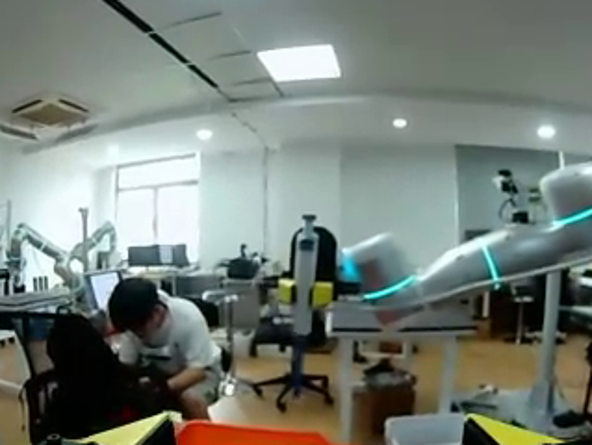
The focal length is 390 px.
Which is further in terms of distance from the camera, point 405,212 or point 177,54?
point 405,212

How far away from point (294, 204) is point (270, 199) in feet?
1.11

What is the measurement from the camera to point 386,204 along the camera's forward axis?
206.12 inches

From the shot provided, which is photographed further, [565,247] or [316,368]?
[316,368]

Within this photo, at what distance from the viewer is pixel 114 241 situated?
3295 millimetres

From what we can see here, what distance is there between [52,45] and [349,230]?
4155mm

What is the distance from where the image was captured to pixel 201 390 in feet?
5.23

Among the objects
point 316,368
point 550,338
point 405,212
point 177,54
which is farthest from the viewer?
point 405,212

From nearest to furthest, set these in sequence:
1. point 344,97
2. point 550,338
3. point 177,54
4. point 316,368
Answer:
point 550,338
point 177,54
point 316,368
point 344,97

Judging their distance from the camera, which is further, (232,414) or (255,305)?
(255,305)

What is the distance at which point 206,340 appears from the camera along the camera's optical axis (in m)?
1.74

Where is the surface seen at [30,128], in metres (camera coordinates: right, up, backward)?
(-3.115, 1.216, -3.804)

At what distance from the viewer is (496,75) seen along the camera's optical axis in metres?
3.02

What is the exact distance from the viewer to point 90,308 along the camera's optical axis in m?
2.03

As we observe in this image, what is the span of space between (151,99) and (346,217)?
2.92 metres

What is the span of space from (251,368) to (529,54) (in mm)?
3603

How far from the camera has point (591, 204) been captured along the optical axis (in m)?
0.52

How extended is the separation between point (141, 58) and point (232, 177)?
9.021 ft

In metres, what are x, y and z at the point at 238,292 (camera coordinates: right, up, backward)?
(-0.441, -0.526, -2.961)

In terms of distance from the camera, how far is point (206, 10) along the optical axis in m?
2.23

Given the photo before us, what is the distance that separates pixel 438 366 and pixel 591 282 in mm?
2610

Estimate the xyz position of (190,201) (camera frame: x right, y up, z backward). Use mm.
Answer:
(-1502, 326, -5488)

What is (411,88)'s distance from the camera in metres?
3.60
